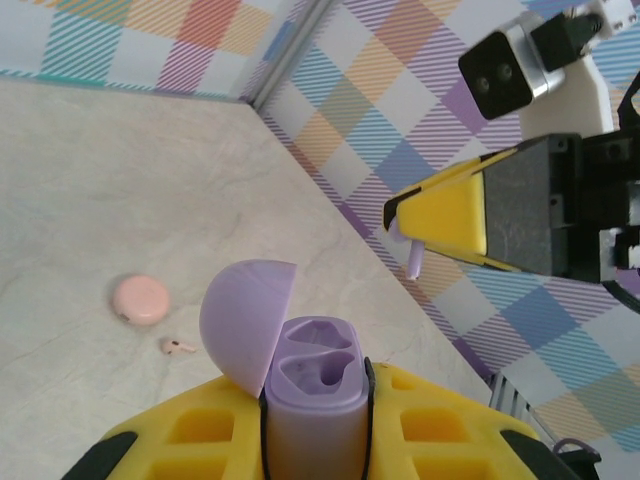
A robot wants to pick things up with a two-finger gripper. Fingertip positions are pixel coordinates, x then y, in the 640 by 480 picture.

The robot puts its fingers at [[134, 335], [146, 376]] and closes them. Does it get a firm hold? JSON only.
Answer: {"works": false, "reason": "misses"}

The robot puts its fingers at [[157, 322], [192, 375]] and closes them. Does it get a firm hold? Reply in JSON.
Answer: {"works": false, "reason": "blocked"}

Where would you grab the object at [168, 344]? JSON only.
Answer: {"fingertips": [[165, 330], [177, 369]]}

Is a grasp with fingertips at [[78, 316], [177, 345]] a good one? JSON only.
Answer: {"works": false, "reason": "slips"}

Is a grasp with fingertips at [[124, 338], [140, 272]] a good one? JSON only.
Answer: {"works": true}

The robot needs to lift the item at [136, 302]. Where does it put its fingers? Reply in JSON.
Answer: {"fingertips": [[104, 287], [172, 323]]}

